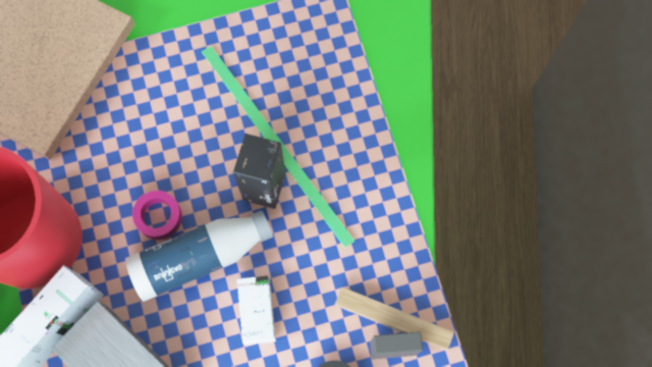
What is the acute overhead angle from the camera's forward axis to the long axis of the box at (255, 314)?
~7°
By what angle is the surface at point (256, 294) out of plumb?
~90°
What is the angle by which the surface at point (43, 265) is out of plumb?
~1°
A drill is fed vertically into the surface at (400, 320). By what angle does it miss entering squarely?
~0°
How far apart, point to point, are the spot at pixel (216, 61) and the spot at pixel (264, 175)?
~8 inches
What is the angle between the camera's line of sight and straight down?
~15°
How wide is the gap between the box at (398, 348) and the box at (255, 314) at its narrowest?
~4 inches
